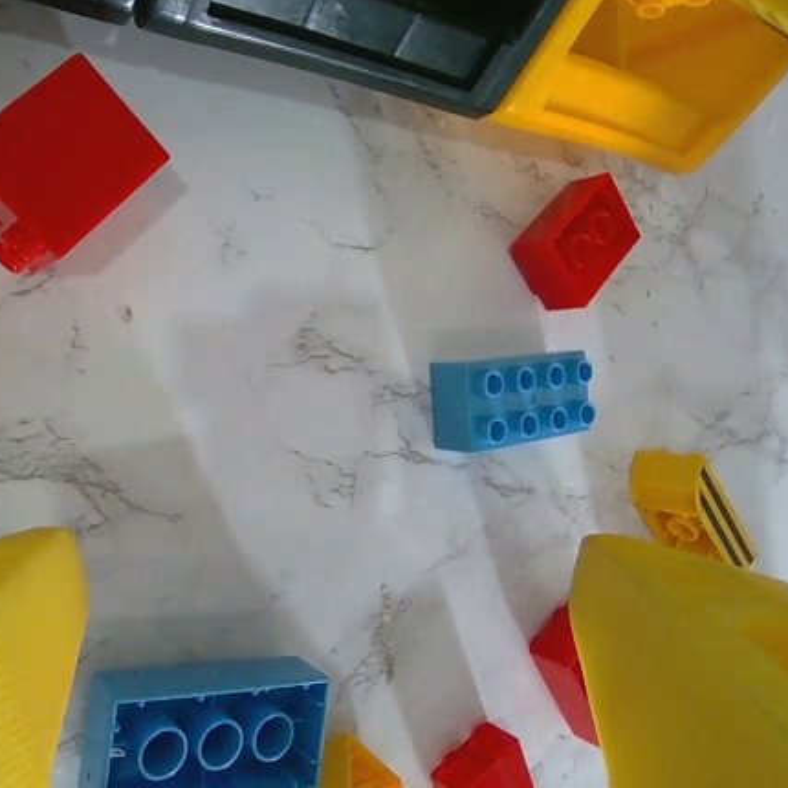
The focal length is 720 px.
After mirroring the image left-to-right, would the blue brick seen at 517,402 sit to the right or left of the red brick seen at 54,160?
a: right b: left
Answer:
b
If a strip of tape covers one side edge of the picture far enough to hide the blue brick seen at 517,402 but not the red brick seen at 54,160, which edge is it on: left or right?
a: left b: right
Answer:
b
